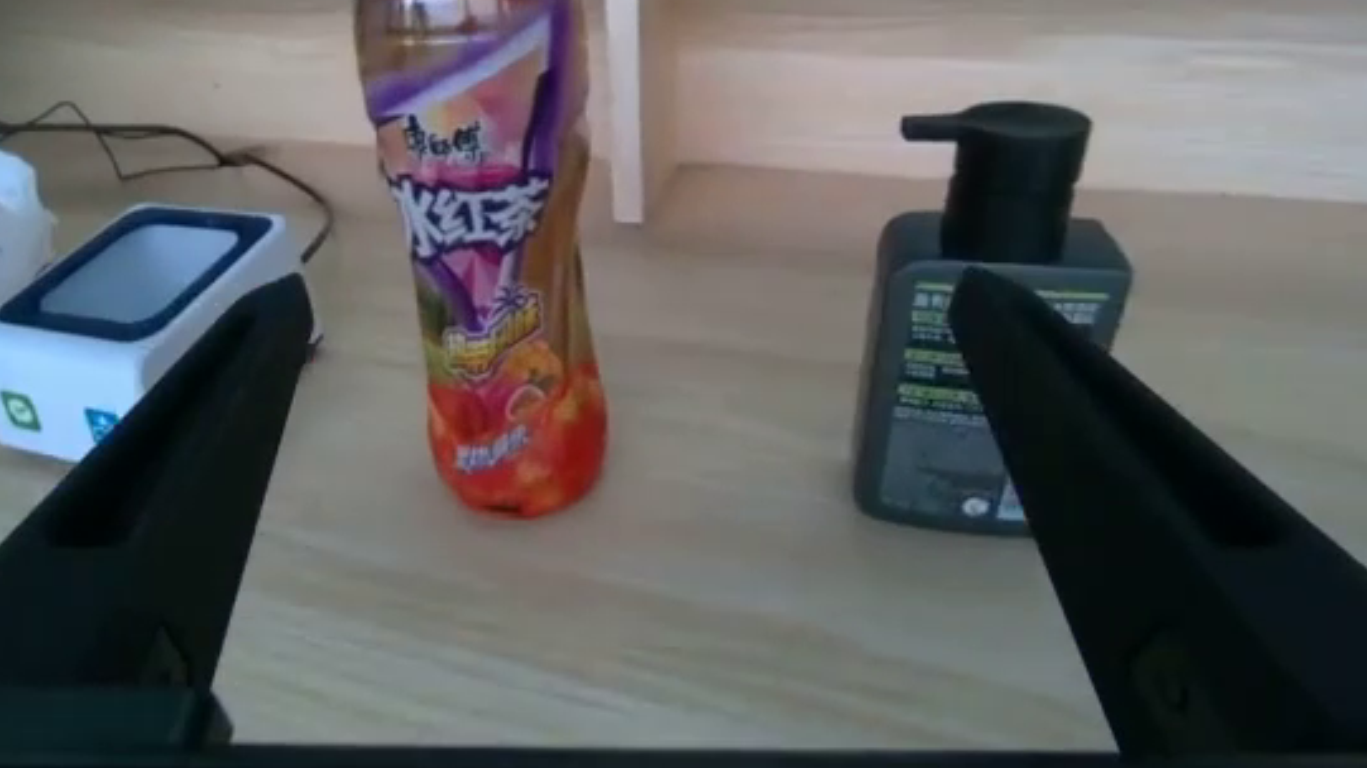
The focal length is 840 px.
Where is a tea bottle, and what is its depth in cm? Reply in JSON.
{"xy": [486, 183], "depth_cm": 21.8}
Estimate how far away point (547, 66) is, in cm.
21.0
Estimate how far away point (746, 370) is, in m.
0.37
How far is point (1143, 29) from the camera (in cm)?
44.9
